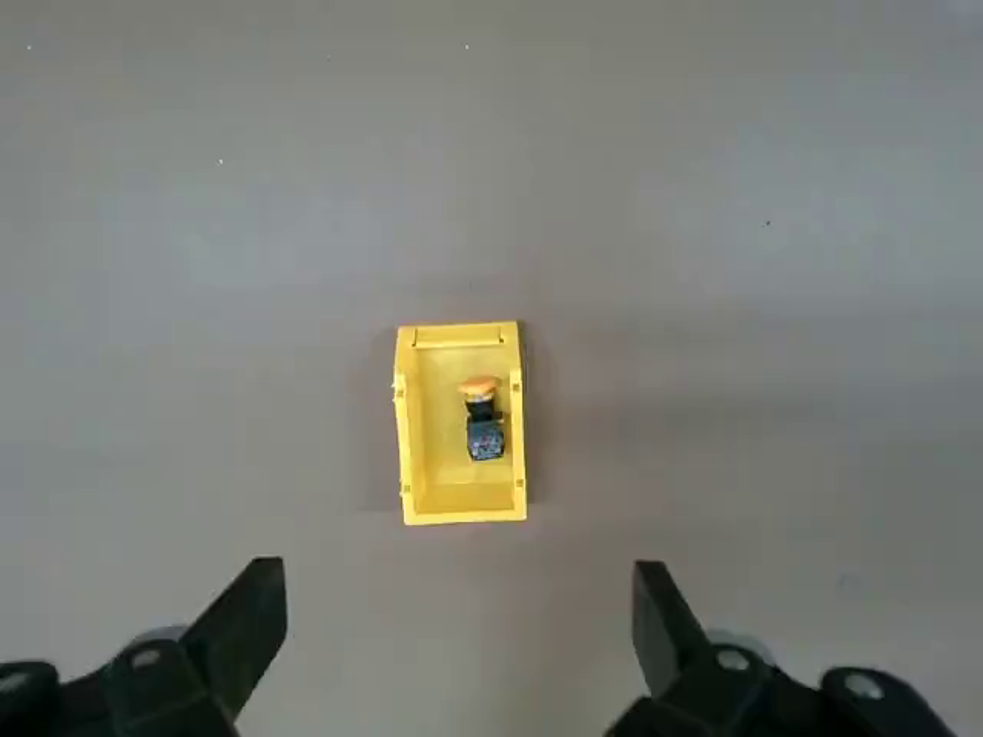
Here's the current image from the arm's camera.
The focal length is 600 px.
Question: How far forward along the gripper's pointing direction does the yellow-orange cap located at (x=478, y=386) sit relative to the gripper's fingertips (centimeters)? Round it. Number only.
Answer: 43

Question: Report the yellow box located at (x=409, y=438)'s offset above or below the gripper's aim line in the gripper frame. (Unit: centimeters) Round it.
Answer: down: 5

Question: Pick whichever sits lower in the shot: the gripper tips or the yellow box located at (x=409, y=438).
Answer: the gripper tips

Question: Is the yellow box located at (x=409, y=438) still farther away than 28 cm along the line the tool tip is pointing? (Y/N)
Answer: Y

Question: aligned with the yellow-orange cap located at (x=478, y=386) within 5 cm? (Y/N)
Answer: Y

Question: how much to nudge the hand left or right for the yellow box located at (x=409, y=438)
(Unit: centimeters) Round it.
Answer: left: 8

